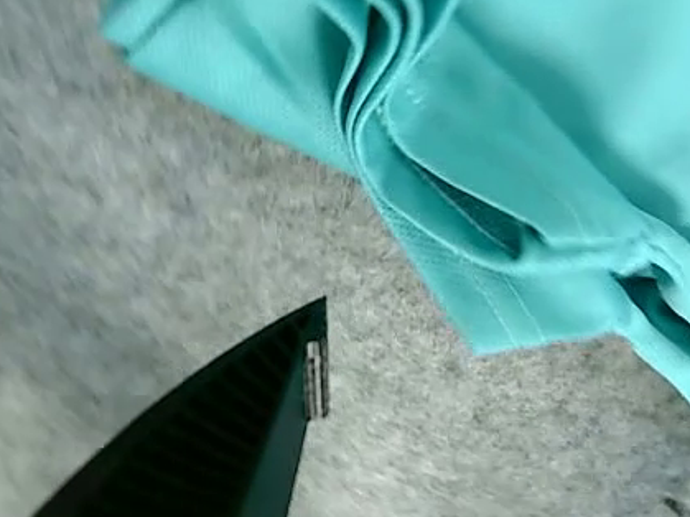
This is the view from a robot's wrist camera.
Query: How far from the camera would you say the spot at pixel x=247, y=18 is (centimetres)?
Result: 15.7 cm
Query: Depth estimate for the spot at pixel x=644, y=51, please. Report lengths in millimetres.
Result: 163 mm
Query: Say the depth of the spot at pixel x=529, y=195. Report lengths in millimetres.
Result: 173 mm
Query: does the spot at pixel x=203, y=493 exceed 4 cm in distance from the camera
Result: yes
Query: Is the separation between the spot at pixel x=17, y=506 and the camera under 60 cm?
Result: yes
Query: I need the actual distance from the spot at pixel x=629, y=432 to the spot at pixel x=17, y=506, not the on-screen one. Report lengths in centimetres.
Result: 21.4 cm
